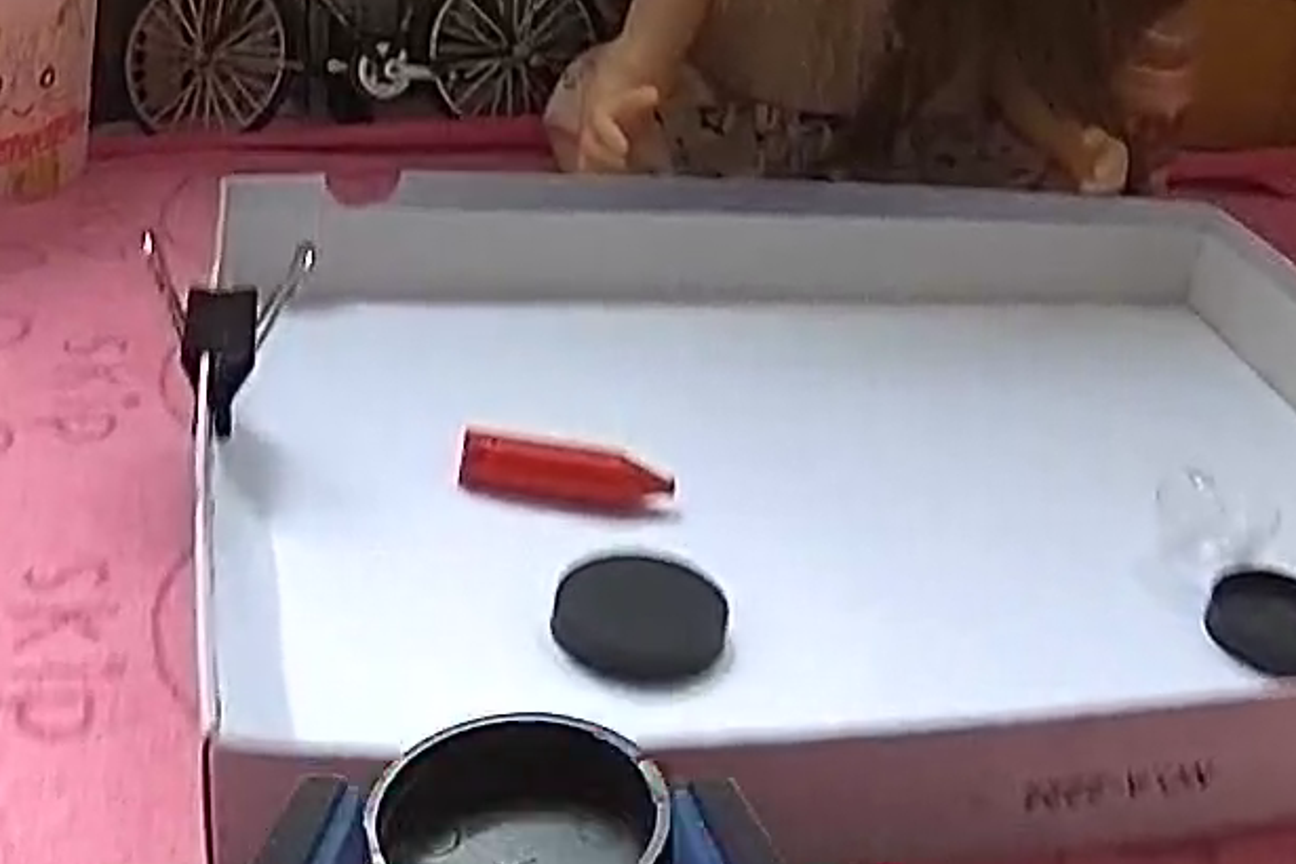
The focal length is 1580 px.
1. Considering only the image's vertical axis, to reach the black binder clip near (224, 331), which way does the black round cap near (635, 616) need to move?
up
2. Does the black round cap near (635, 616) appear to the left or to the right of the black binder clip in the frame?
right
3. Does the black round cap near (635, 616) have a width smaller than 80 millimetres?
Yes
